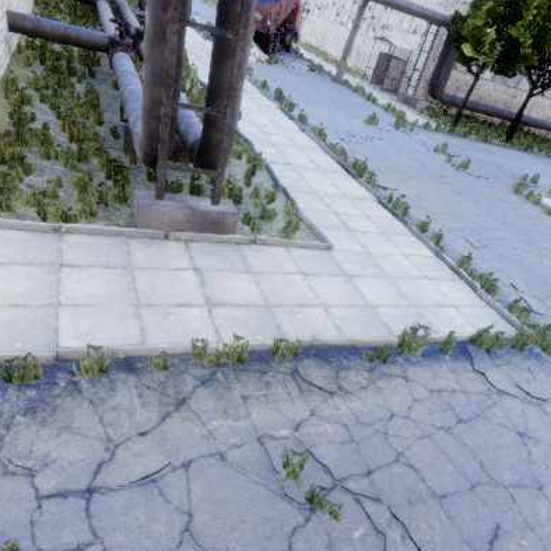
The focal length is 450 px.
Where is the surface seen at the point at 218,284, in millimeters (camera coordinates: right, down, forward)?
(-901, 188, 7413)

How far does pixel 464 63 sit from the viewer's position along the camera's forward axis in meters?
26.6

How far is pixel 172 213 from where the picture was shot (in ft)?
26.9

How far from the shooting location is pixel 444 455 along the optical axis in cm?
529

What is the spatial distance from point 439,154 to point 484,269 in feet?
39.2

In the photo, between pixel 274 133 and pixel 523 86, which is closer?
pixel 274 133

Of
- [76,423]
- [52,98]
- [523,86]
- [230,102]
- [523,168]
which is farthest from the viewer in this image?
[523,86]

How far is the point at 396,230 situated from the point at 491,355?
4.88 meters

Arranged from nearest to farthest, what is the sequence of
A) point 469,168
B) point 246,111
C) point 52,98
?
1. point 52,98
2. point 246,111
3. point 469,168

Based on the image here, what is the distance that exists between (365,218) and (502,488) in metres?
7.81

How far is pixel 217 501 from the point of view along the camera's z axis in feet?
13.7

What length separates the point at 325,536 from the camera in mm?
4056

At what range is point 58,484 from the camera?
13.1 ft

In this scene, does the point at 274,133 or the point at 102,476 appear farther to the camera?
the point at 274,133

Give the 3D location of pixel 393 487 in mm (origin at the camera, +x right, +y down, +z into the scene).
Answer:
(1341, 2402, 4718)

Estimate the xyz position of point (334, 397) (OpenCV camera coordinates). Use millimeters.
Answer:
(801, 1646, 5766)

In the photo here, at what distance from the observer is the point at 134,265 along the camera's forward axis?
24.3 feet

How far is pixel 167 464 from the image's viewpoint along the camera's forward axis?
4.30 m

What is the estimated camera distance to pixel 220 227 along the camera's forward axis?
339 inches

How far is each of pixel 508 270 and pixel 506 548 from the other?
26.9 ft

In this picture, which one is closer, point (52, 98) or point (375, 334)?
point (375, 334)

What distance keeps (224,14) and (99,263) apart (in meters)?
4.25

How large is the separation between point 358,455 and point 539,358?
4859 millimetres
